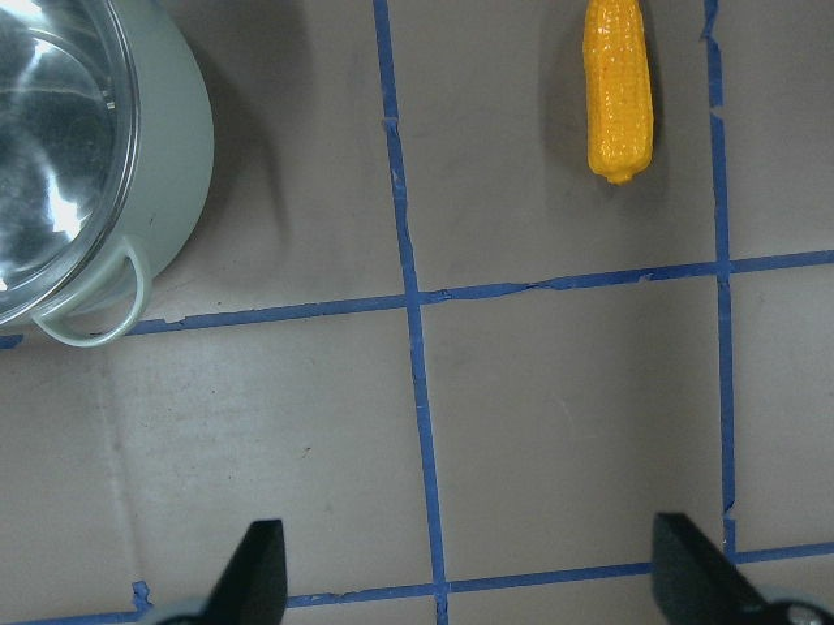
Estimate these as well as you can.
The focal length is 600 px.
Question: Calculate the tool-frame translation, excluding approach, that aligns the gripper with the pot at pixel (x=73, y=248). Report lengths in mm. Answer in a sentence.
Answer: Move the gripper 199 mm to the left and 78 mm up.

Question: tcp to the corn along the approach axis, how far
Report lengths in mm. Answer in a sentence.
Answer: Measured along the approach axis, the fingertips are short of the corn by 255 mm.

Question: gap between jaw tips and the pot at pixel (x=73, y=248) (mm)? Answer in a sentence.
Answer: The straight-line distance between the gripper tips and the pot is 275 mm.

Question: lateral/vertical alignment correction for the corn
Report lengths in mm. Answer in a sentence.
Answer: To line the gripper up with the corn, it should move 120 mm to the right and 163 mm up.

